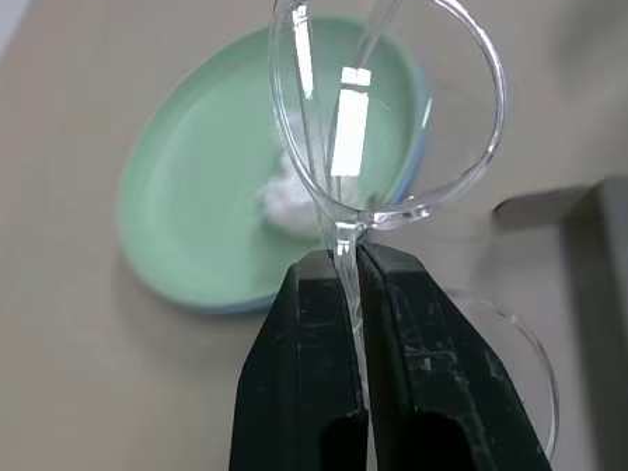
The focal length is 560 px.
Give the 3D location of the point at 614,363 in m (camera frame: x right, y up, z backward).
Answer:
(0.102, -0.044, -0.194)

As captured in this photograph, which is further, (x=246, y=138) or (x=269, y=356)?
(x=246, y=138)

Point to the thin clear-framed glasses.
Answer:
[404, 77]

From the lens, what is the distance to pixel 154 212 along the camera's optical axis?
0.33 metres

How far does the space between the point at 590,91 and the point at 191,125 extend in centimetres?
23.4

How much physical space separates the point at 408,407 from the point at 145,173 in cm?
30.4

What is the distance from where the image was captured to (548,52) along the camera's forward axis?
268 millimetres

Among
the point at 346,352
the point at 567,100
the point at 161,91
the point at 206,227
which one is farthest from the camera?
the point at 161,91

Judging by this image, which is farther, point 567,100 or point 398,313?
point 567,100

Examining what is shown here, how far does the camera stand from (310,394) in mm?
64

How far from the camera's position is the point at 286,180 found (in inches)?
11.05

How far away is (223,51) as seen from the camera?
0.35 meters

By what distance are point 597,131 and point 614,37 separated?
0.178 feet

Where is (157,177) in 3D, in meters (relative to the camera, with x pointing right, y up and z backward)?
(-0.098, 0.036, -0.342)

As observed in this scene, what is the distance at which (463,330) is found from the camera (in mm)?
73

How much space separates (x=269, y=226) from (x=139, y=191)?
3.72 inches

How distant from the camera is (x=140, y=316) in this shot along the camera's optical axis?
31.8 cm

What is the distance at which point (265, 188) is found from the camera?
0.28 metres
